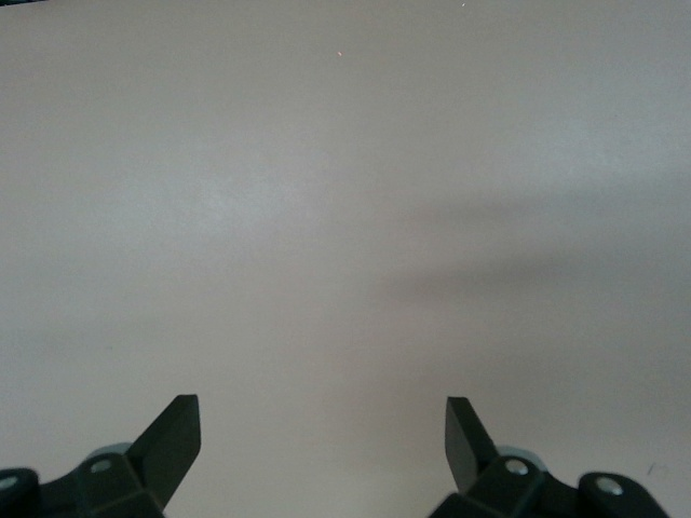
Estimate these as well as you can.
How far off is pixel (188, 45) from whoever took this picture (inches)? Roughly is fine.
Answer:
20 inches
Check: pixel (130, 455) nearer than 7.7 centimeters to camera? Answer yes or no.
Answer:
no
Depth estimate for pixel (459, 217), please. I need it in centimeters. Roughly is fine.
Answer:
52 centimeters
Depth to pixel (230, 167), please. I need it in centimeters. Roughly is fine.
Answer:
53 centimeters
